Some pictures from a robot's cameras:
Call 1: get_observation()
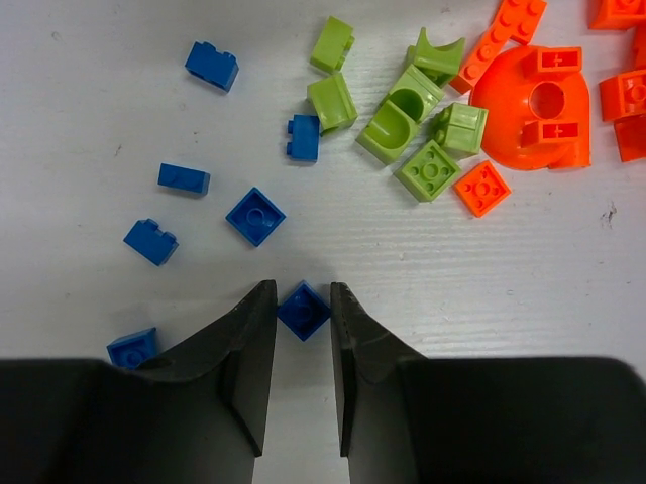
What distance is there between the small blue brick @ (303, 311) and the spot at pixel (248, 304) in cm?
3.6 cm.
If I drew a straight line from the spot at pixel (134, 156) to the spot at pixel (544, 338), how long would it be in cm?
17.7 cm.
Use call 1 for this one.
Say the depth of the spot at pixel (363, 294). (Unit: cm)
15.6 cm.
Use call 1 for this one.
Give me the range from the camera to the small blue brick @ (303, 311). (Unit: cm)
14.9 cm.
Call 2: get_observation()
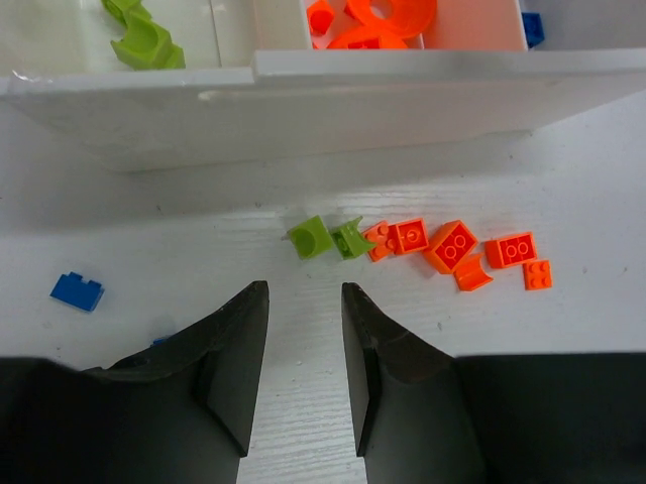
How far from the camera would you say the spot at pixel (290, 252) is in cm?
18.8 cm.
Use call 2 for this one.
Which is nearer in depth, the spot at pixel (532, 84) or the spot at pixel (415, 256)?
The spot at pixel (532, 84).
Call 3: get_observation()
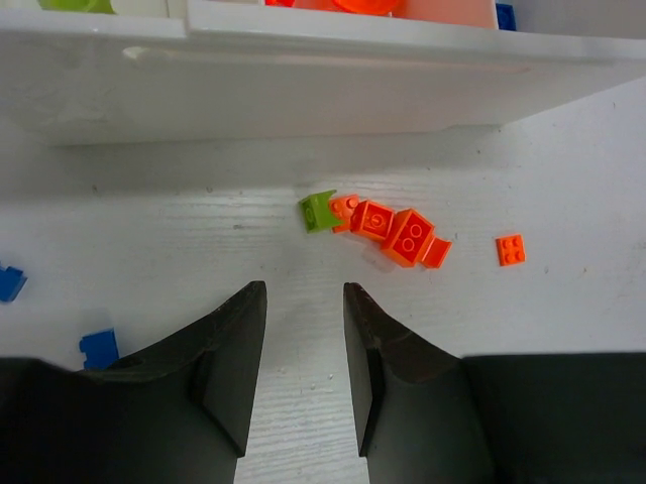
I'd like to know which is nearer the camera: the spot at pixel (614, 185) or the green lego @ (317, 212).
The green lego @ (317, 212).
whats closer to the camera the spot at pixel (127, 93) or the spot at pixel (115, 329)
The spot at pixel (127, 93).
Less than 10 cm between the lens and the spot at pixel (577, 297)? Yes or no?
No.
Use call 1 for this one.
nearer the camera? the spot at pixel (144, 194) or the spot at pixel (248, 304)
The spot at pixel (248, 304).
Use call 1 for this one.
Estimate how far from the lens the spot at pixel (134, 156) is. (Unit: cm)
14.6 cm.
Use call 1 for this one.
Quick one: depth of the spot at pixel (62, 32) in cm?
14.0 cm.
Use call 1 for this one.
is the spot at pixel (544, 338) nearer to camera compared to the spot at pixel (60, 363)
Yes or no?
No.
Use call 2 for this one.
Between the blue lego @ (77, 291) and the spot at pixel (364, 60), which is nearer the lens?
The spot at pixel (364, 60).
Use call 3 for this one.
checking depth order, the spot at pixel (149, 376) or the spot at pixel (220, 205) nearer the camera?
The spot at pixel (149, 376).
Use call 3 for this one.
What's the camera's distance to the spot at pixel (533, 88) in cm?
15.4 cm.
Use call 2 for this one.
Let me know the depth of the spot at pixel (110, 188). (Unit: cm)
16.9 cm.
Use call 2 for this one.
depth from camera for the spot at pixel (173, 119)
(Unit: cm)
11.3 cm.
